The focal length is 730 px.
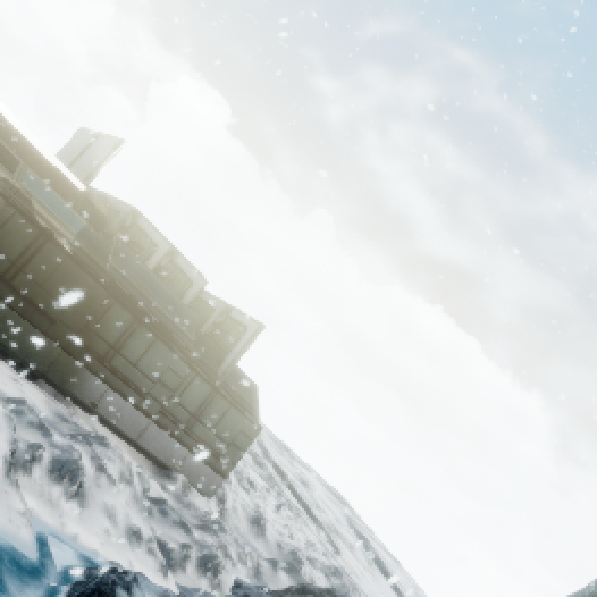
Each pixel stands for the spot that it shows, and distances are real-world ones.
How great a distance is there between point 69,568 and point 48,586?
1.29 m

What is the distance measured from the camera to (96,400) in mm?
18858

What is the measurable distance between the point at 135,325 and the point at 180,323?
50.4 inches

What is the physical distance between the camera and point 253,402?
2327cm

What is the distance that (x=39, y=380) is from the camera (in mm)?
18897

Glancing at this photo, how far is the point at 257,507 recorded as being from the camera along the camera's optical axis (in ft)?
102

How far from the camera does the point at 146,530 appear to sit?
52.3 feet

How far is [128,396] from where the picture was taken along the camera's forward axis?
19.4m

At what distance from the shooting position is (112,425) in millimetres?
19418

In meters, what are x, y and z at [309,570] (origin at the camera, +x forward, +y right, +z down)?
(26.62, 0.15, 8.82)

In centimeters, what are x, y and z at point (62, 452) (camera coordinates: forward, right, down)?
(1355, -438, 271)

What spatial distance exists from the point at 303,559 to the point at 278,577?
15.9 feet

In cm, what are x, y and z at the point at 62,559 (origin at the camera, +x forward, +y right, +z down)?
(1264, -400, 421)

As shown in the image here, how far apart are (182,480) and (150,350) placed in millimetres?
4147

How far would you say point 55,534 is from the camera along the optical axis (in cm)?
1255

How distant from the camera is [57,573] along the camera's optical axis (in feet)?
38.0
